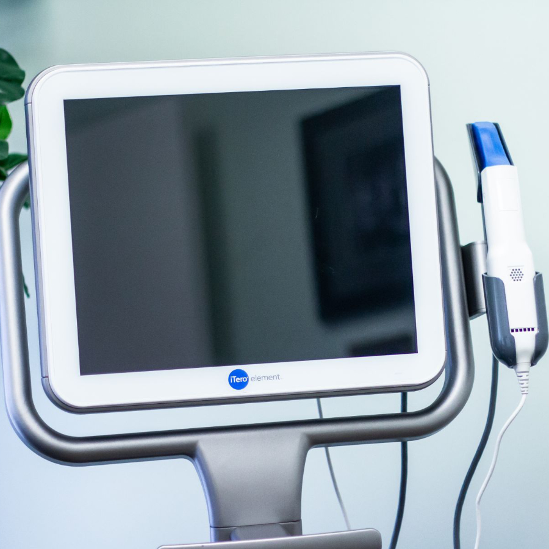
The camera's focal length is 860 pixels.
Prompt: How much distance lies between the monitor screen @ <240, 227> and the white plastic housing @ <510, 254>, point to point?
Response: roughly 306 mm

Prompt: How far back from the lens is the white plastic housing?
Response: roughly 974 mm

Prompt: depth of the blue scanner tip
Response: roughly 1017 mm

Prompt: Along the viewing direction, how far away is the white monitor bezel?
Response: roughly 948 mm

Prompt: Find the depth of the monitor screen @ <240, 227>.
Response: roughly 964 mm

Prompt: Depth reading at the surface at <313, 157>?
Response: roughly 977 mm

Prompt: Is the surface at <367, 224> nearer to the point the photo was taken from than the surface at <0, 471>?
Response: yes

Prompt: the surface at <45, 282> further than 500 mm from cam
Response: yes

